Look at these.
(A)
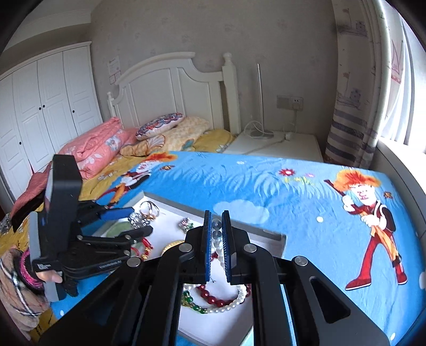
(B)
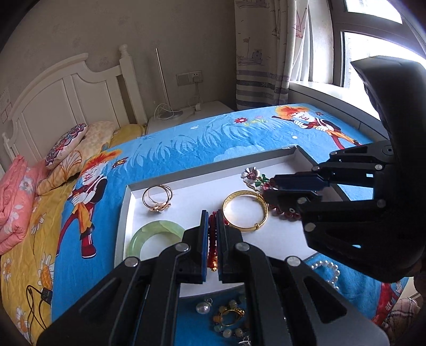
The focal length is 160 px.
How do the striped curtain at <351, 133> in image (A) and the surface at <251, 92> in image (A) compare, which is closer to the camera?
The striped curtain at <351, 133> in image (A).
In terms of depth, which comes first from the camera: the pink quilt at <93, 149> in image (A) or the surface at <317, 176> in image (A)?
The surface at <317, 176> in image (A).
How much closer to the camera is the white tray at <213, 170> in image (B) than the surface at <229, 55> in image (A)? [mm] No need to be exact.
595 millimetres.
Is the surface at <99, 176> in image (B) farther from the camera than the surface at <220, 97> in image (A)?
No.
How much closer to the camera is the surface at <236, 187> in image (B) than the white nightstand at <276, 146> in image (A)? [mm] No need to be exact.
590 millimetres.
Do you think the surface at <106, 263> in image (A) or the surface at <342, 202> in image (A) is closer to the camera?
The surface at <106, 263> in image (A).
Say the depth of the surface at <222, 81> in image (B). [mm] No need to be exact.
1035 millimetres.
